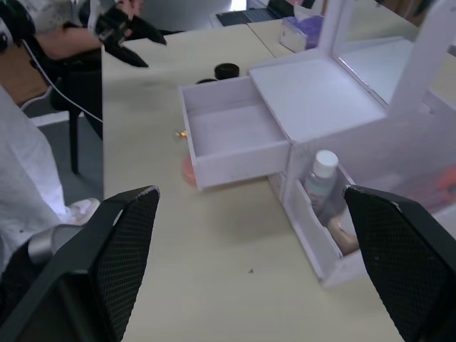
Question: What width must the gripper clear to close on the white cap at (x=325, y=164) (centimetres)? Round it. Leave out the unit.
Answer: 2

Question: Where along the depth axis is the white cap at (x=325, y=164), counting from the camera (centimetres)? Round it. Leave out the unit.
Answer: 28

